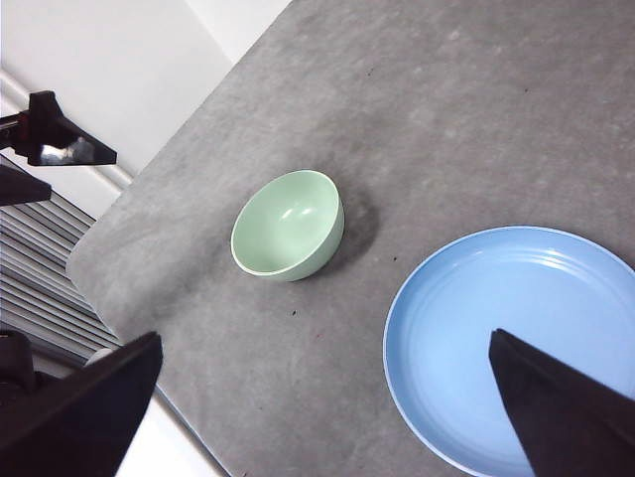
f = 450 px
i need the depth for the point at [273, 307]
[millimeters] Around 497 millimeters
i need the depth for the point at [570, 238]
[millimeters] Around 356 millimeters
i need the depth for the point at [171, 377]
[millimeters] Around 509 millimeters
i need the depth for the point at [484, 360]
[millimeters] Around 358 millimeters
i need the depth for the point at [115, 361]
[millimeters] Around 103 millimeters
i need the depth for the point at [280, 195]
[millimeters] Around 564 millimeters
